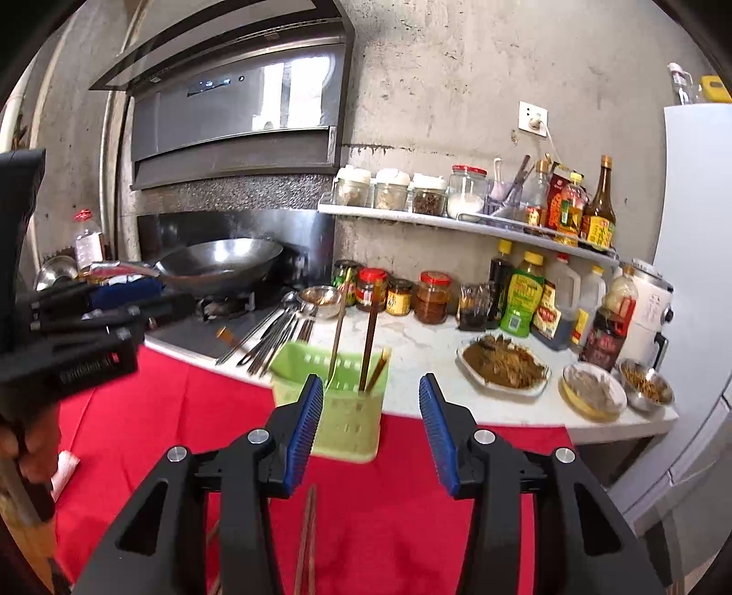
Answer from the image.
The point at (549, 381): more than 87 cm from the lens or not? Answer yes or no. No.
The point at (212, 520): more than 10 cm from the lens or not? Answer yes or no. Yes.
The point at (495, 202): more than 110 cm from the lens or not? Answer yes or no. No.
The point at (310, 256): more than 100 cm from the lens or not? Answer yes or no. No.
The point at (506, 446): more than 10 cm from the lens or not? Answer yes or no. No.
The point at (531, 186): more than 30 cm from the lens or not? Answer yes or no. Yes.
